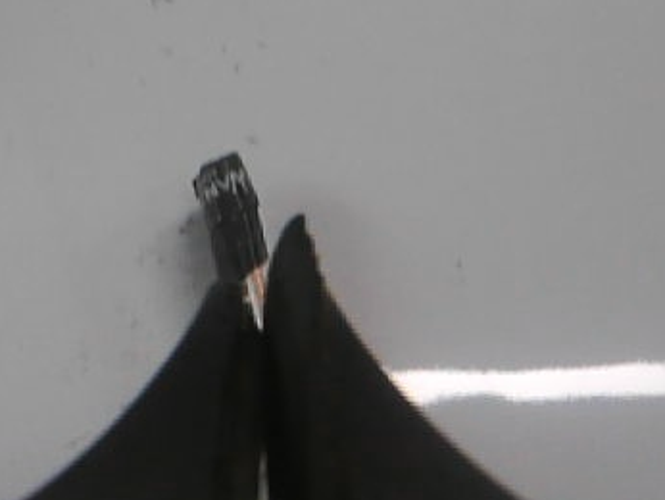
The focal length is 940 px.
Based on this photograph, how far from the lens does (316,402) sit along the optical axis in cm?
9.2

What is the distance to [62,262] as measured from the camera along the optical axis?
35.1 cm

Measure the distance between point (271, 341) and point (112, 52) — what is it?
0.918 ft

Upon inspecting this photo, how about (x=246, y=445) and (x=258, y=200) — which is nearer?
(x=246, y=445)

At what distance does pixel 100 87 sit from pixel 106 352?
103 mm

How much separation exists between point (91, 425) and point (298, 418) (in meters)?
0.261

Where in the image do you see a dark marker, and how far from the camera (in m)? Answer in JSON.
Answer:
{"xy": [229, 218], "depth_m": 0.350}

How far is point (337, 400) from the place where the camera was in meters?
0.092

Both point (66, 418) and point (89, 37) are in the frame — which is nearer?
point (66, 418)

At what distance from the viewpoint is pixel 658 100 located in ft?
1.201

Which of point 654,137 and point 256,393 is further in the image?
point 654,137

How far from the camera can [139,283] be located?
0.350 meters

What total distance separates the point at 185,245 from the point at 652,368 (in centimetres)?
17.2

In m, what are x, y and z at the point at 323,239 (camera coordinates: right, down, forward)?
(-0.003, -0.004, 0.355)

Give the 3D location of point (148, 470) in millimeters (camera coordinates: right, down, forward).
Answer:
(-15, 18, 79)

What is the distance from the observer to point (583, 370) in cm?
34.8

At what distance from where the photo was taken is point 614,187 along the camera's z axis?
36.0 centimetres

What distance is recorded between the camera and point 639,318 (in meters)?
0.352
